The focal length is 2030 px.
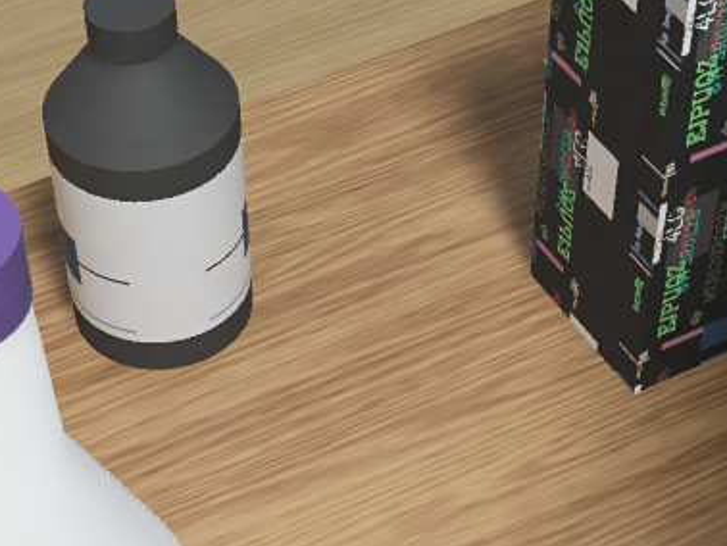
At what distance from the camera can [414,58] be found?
85.7 centimetres

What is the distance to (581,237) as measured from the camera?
0.718 metres

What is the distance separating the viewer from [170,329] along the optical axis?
2.365ft

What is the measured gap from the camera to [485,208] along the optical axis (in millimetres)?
793

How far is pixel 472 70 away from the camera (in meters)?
0.851

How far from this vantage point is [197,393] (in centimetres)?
72.8

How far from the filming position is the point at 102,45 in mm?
654

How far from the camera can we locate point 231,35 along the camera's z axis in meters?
2.141

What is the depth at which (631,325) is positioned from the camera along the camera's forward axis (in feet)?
2.321
